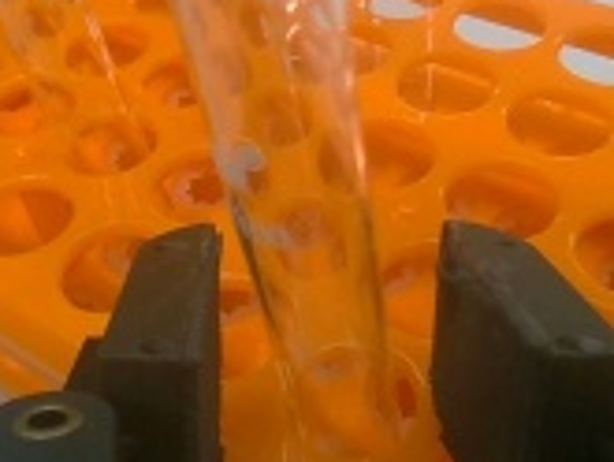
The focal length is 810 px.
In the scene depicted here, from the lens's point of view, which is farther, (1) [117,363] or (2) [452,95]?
(2) [452,95]

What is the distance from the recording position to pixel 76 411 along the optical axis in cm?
7.1

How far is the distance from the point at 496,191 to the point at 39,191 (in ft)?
0.26

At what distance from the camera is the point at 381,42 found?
0.17 m

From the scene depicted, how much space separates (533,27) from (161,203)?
0.09 metres

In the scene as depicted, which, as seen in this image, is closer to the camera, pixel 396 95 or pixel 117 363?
pixel 117 363

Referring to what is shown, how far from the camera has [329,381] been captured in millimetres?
104

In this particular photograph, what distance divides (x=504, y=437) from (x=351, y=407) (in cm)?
2.7

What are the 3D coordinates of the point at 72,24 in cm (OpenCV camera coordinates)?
(-3.9, -3.4, 13.7)

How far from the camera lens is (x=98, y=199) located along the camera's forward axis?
14.0cm

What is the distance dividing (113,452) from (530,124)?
109mm

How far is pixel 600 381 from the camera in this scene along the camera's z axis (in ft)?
0.24

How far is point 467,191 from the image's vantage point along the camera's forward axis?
0.14 metres

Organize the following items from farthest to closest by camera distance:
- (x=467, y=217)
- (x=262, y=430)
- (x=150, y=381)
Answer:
(x=467, y=217), (x=262, y=430), (x=150, y=381)

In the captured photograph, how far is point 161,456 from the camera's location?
0.241 ft

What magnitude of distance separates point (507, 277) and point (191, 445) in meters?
0.04

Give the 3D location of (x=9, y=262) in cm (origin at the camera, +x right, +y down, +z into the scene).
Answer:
(-4.9, 0.5, 13.1)

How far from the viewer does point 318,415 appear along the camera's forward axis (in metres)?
0.11

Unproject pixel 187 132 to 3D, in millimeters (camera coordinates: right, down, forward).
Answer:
(-22, -18, 151)

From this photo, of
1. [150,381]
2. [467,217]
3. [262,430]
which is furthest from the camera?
[467,217]

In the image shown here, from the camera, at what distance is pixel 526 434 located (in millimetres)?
75

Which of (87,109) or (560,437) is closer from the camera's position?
(560,437)

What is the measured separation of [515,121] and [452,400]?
7.4 cm
